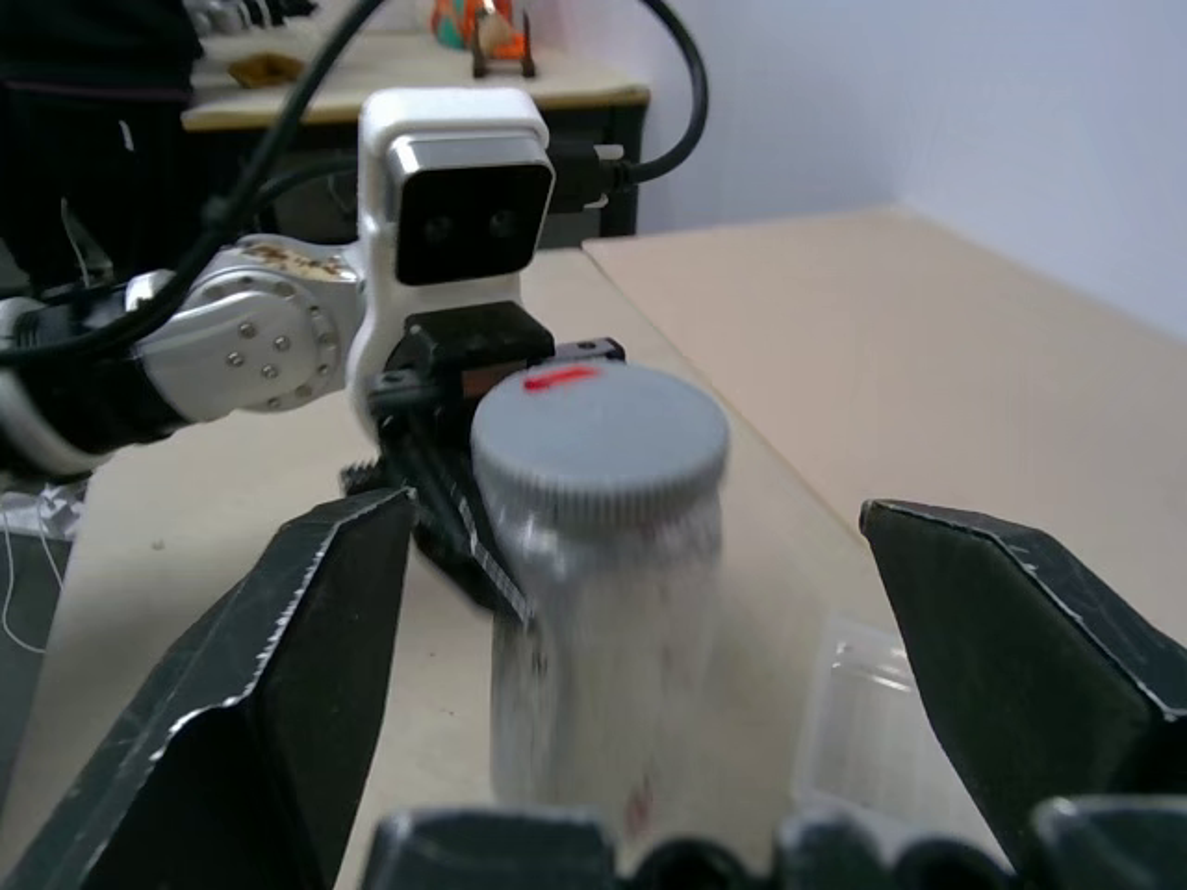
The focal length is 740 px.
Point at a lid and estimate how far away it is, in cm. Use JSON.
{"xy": [587, 440], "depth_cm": 13.4}
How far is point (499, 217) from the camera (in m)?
0.195
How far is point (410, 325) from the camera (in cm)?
20.6
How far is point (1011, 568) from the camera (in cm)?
7.2
